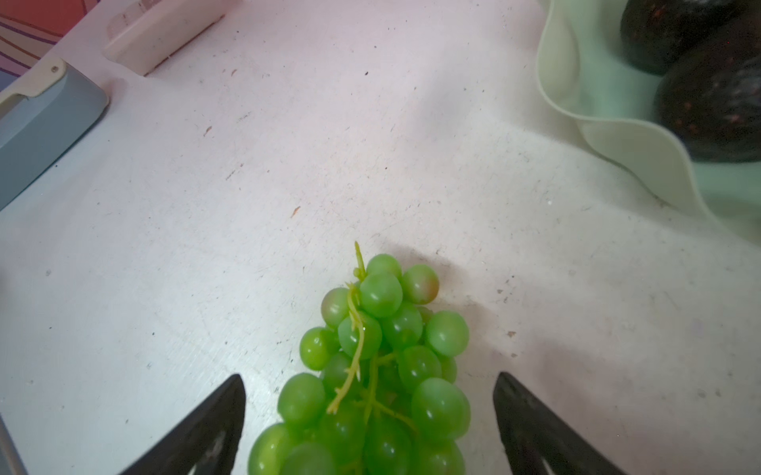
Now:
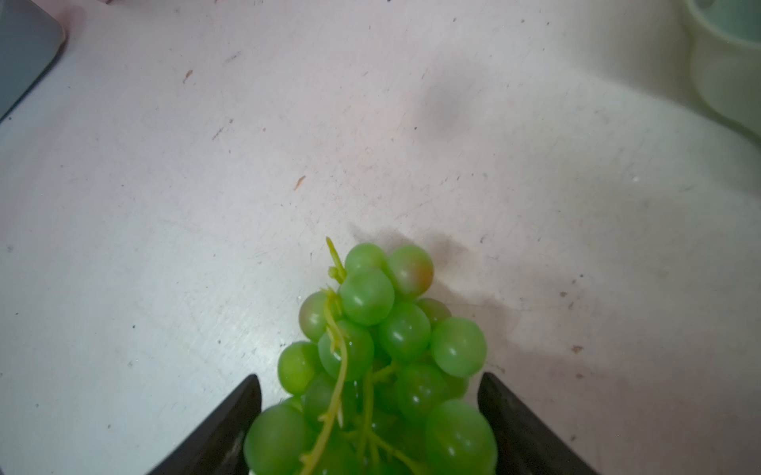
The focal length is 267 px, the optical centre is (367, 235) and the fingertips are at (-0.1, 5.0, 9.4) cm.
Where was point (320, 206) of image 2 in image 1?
[312, 229]
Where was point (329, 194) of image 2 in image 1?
[318, 220]
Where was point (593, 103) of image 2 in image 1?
[517, 147]
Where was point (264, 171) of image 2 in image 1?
[267, 203]
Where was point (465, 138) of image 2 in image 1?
[423, 175]
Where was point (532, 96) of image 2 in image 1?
[473, 143]
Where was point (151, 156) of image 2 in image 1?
[174, 194]
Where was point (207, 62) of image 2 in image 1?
[224, 120]
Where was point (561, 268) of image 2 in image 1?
[497, 271]
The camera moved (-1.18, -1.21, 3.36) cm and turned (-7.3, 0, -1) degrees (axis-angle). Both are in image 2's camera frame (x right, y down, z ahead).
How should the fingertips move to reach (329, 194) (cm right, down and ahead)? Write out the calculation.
Match in image 1: (318, 220)
Lens distortion: small
Without the rotation = (318, 220) rotated by (7.3, 0, 1) degrees = (318, 185)
Shift in x = 318 - 329 = -11 px
Pixels from centre = 318 - 367 = -49 px
Depth = (focal length · move right - pixels from centre · move ahead) / shift = (267 · (-1.18) - (-49) · 3.36) / (-11) = (-315.06 - (-164.64)) / (-11) = -150.42 / (-11) = 13.7 cm
Right of the camera ≈ -2.0 cm
Down from the camera ≈ -1.9 cm
From the fingertips = (right, down, depth) - fingertips = (-2.0, -1.9, 13.7) - (-0.1, 5.0, 9.4) = (-1.9, -6.9, 4.3) cm
If I closed now, would that point be between the fingertips? no
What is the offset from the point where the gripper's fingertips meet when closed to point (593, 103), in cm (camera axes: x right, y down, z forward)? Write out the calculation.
Match in image 1: (517, 147)
Lens distortion: small
Without the rotation = (517, 147) rotated by (7.3, 0, 1) degrees = (527, 110)
Shift in x = 527 - 593 = -66 px
Pixels from centre = 527 - 367 = 160 px
Depth = (focal length · move right - pixels from centre · move ahead) / shift = (267 · (-1.18) - 160 · 3.36) / (-66) = (-315.06 - 537.6) / (-66) = -852.66 / (-66) = 12.9 cm
Right of the camera ≈ 11.0 cm
Down from the camera ≈ -6.0 cm
From the fingertips = (right, down, depth) - fingertips = (11.0, -6.0, 12.9) - (-0.1, 5.0, 9.4) = (11.1, -11.0, 3.5) cm
If I closed now, would that point be between the fingertips? no
